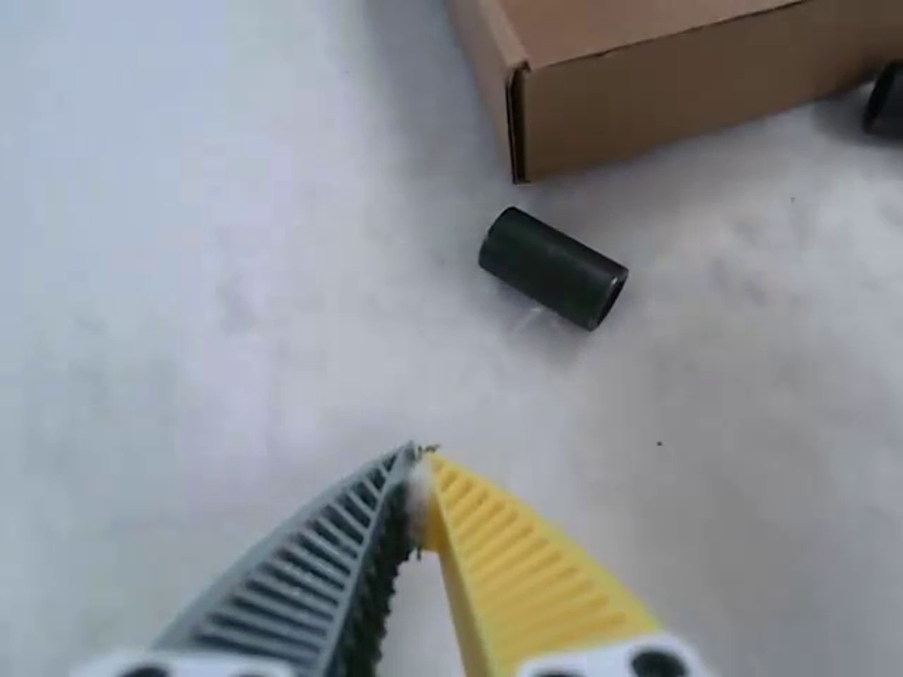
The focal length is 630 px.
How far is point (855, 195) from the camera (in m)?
0.17
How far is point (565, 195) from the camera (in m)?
0.19
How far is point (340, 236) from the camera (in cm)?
19.6
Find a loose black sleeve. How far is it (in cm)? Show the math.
Position in the image: (550, 268)
Edge pixels: (488, 232), (612, 302)
Size in the image = sqrt((612 - 488)^2 + (302 - 232)^2) = 142 px
Real size: about 3.8 cm
Distance = focal length * real size / size in the image = 630 * 3.8 / 142 = 16.9 cm
